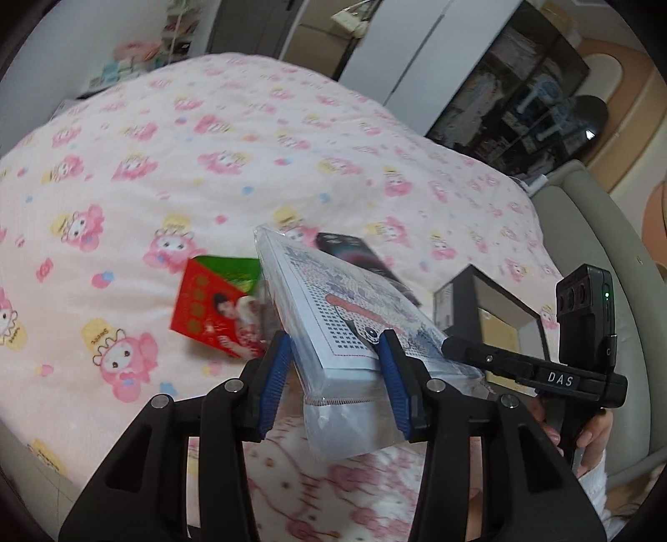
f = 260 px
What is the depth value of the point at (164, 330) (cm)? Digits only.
23.8

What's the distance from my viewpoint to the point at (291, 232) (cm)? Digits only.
41.8

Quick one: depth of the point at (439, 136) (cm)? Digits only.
166.9

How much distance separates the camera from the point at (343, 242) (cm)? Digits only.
43.5

